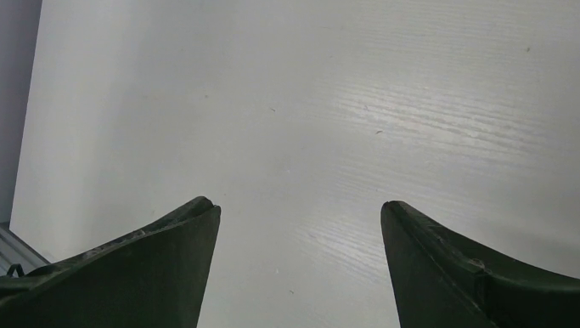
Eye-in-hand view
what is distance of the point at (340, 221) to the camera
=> 31 centimeters
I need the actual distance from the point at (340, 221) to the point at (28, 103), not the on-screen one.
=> 60 centimeters
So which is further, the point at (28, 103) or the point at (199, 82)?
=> The point at (28, 103)
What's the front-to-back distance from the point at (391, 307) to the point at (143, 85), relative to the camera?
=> 18 centimeters
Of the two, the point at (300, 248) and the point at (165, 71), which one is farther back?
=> The point at (165, 71)
